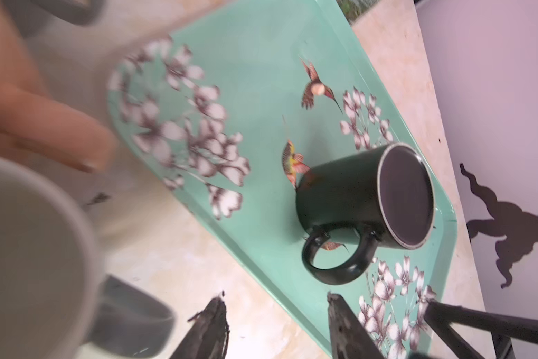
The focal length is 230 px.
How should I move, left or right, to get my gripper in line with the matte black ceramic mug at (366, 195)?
right
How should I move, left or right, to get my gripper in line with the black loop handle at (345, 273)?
right
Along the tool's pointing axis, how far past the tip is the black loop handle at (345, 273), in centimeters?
5.9 cm
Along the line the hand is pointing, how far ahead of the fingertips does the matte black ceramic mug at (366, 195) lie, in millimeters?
86 mm
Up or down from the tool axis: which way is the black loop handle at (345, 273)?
down
